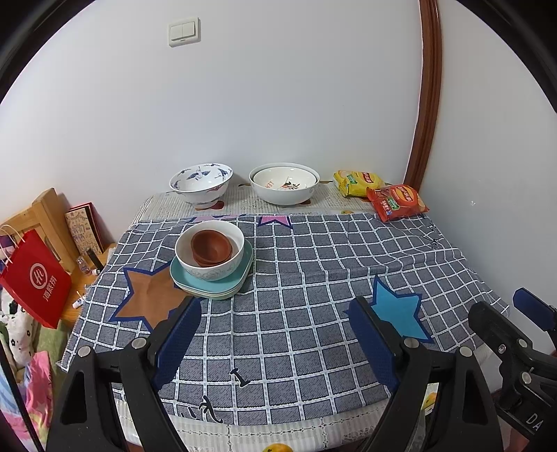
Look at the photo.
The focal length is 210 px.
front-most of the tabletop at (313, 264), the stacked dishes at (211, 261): the stacked dishes
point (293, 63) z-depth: 45.0 cm
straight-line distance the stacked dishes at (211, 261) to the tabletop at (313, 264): 19.6 cm
